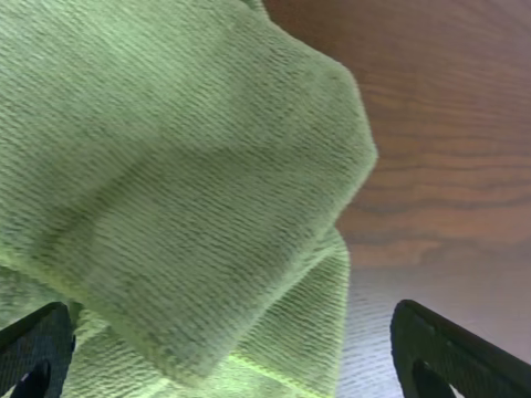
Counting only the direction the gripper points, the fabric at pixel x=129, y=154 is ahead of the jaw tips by 3.5cm.
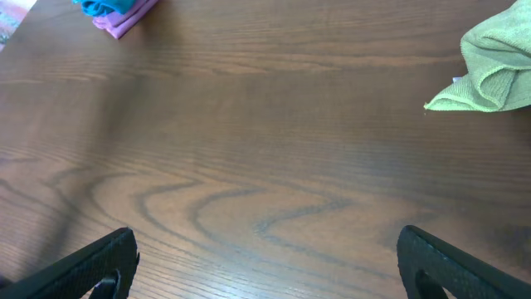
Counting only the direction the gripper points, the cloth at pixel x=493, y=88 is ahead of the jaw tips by 20.2cm.
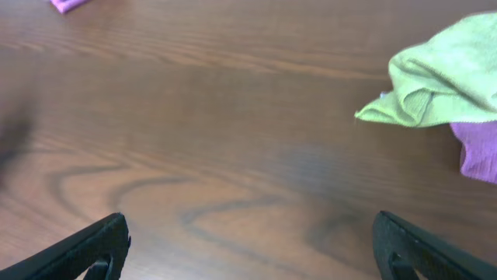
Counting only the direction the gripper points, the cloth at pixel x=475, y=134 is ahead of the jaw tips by 16.6cm.
